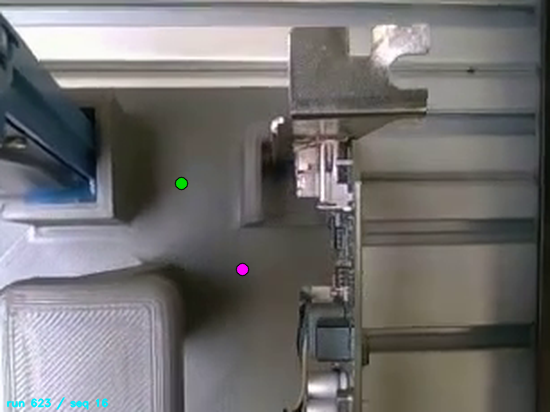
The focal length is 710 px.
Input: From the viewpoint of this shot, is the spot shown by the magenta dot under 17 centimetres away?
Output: No
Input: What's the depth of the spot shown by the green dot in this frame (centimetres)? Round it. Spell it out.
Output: Twenty-five centimetres
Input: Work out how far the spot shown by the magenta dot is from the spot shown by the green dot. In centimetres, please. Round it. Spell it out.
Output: Four centimetres
